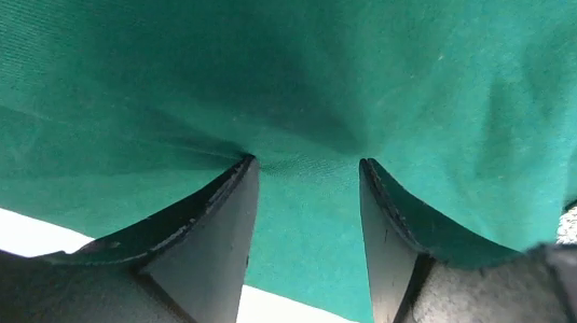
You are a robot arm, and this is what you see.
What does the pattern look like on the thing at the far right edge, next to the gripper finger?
It has a speckled black and white pattern.

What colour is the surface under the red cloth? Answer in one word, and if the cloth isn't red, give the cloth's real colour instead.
Green

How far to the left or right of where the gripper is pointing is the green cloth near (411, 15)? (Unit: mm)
right by 29

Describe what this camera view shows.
A green cloth with soft folds fills most of the view, lying on a white surface. Two dark gripper fingers reach in from the bottom, held apart over the cloth. A bit of something speckled black and white shows at the right edge.

